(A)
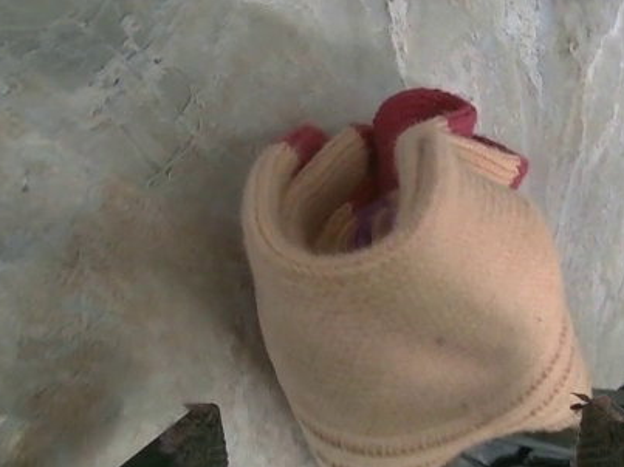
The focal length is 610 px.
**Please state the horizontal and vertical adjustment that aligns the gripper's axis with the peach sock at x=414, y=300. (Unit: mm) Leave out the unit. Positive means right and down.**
[2, -19]

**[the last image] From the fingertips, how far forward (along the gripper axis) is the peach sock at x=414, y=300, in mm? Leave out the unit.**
9

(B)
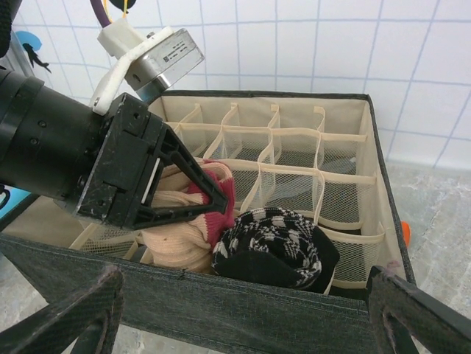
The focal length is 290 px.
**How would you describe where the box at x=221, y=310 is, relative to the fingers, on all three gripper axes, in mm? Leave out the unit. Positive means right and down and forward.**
[-14, 92, 64]

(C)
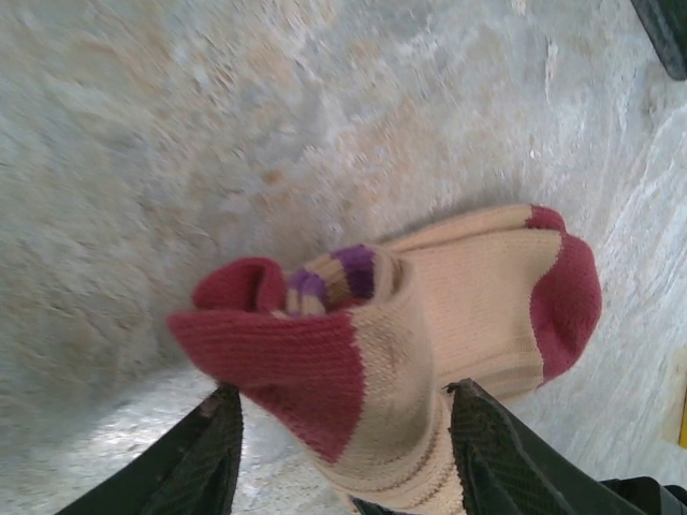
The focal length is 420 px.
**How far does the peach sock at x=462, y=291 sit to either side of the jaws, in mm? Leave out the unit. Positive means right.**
44

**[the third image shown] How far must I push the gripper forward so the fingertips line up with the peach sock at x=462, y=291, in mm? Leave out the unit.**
66

